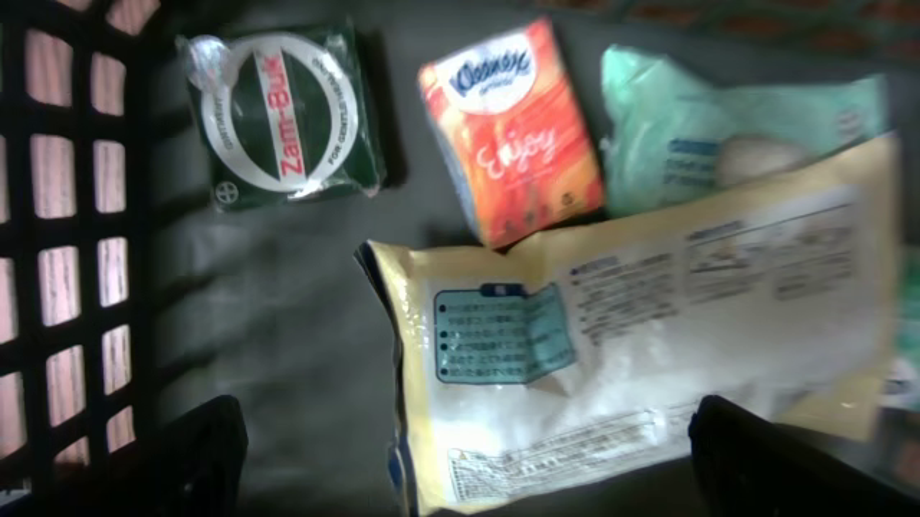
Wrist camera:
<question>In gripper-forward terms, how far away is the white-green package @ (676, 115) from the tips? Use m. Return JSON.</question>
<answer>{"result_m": 0.112}</answer>
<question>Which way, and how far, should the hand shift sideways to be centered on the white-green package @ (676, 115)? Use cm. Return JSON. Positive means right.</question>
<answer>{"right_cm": 8.1}</answer>
